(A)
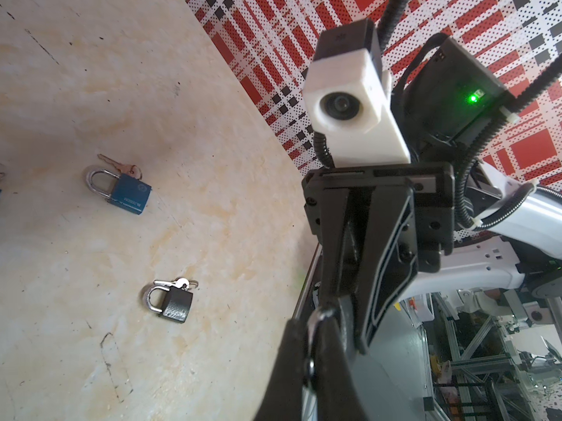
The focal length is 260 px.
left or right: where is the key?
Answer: left
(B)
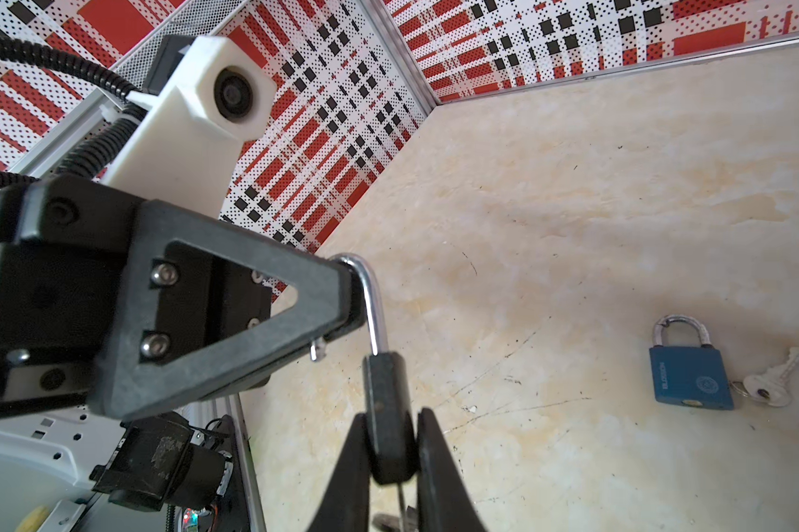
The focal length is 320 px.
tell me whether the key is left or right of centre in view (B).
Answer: right
